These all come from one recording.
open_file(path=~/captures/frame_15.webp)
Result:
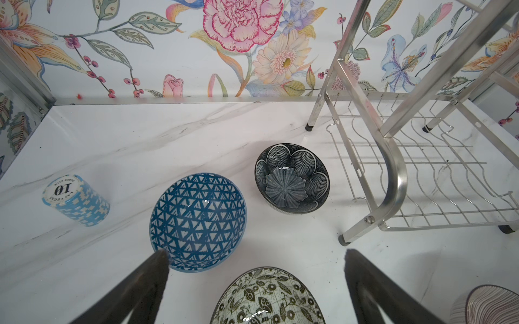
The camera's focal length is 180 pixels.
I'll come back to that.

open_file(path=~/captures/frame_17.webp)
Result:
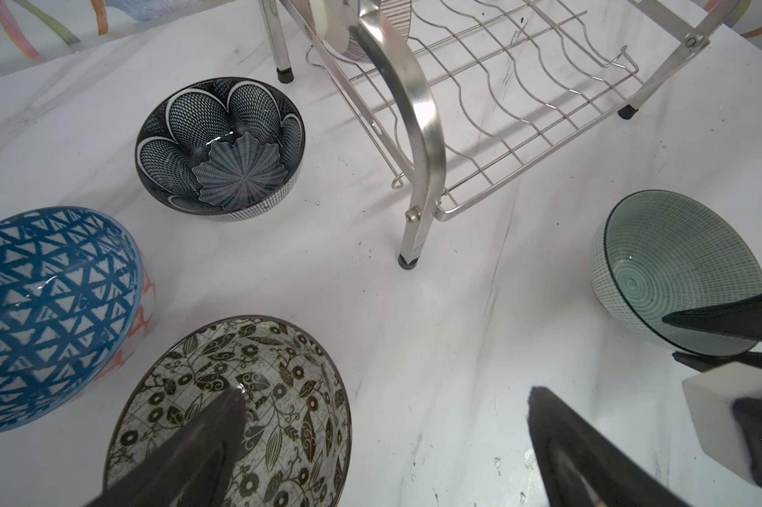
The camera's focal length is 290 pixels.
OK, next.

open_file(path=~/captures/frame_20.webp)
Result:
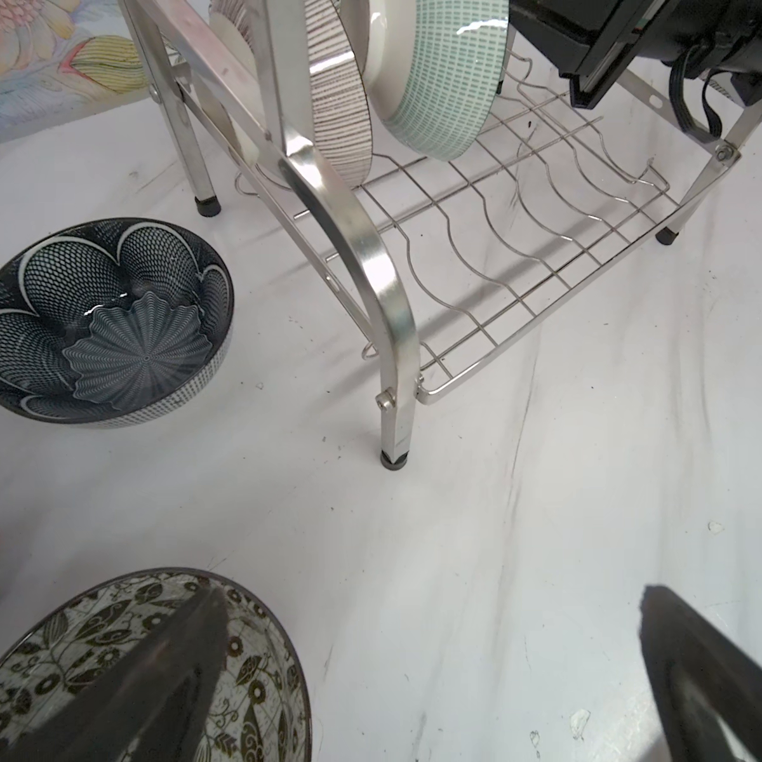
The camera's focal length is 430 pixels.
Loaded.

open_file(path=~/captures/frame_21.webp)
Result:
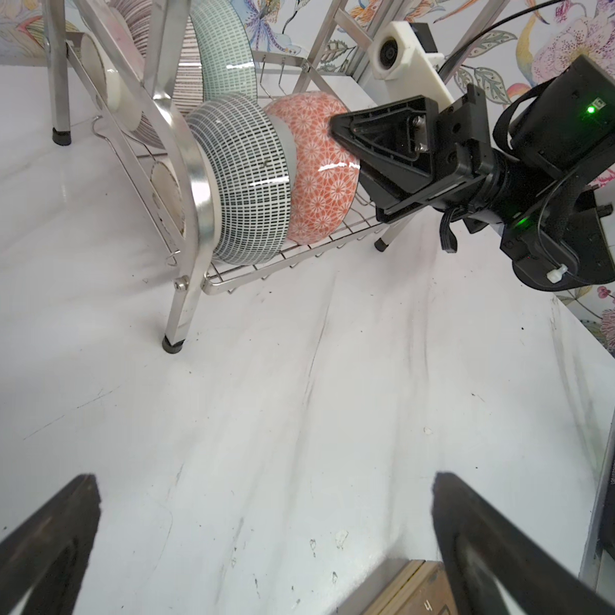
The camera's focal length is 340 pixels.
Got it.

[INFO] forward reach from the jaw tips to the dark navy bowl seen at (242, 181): 0.151 meters.
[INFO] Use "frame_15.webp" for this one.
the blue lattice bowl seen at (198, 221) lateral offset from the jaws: Left by 0.085 meters.
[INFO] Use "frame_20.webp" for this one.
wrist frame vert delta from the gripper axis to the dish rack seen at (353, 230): Up by 0.063 meters.
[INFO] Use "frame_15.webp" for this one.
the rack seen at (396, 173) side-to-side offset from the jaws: Right by 0.144 meters.
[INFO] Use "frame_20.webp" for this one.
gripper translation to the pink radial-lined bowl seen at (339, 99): Left by 0.044 meters, up by 0.105 meters, forward by 0.185 meters.
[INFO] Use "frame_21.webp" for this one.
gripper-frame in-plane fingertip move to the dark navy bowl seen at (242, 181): Left by 0.012 meters, up by 0.055 meters.
